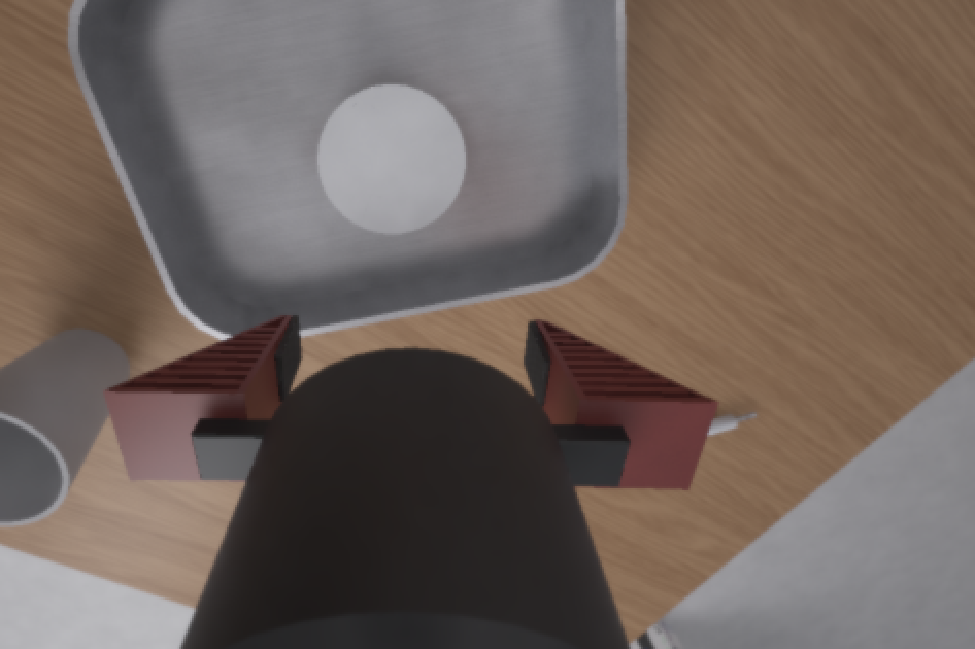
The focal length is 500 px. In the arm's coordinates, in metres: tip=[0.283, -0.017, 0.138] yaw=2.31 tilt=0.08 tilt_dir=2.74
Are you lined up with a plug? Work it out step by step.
Plug: pixel (728, 423)
Where the gripper would land: (396, 204)
Error right in the image ≈ 0.256 m
Error up in the image ≈ -0.173 m
Image right, in the arm's axes = (cos(yaw), sin(yaw)) = (cos(2.31), sin(2.31)) = (-0.674, 0.739)
Image up, in the arm's axes = (-sin(yaw), cos(yaw)) = (-0.739, -0.674)
Move = error right · image right + error up · image up = 0.256 · (-0.674, 0.739) + (-0.173) · (-0.739, -0.674) = (-0.045, 0.306) m
New position = tip + move = (0.283, -0.017) + (-0.045, 0.306) = (0.238, 0.289) m
Length of the move = √((-0.045)² + 0.306²) = 0.309 m
Lined up (within 0.02 m)? 0.309 ≥ 0.02, so no
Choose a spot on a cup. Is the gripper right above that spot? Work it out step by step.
Cup: pixel (3, 454)
Where the gripper would land: (396, 204)
Error right in the image ≈ -0.230 m
Error up in the image ≈ -0.133 m
Image right, in the arm's axes = (cos(yaw), sin(yaw)) = (cos(2.31), sin(2.31)) = (-0.674, 0.739)
Image up, in the arm's axes = (-sin(yaw), cos(yaw)) = (-0.739, -0.674)
Move = error right · image right + error up · image up = -0.230 · (-0.674, 0.739) + (-0.133) · (-0.739, -0.674) = (0.253, -0.080) m
New position = tip + move = (0.283, -0.017) + (0.253, -0.080) = (0.536, -0.097) m
Length of the move = √(0.253² + (-0.080)²) = 0.265 m
Lined up (within 0.02 m)? 0.265 ≥ 0.02, so no
